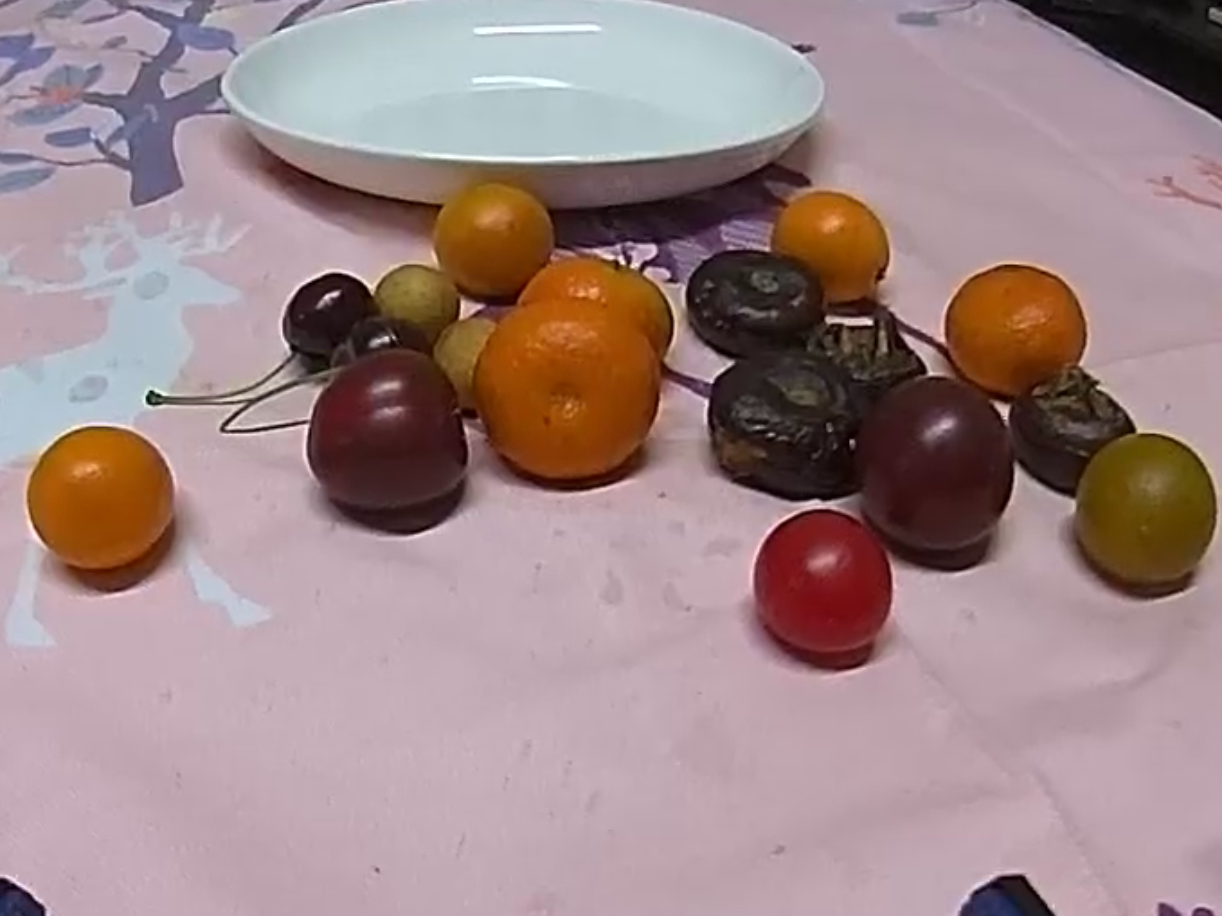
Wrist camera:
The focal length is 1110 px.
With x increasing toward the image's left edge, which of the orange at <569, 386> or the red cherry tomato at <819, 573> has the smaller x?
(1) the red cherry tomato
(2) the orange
(1)

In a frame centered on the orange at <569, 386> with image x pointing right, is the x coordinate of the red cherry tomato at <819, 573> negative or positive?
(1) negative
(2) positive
(2)

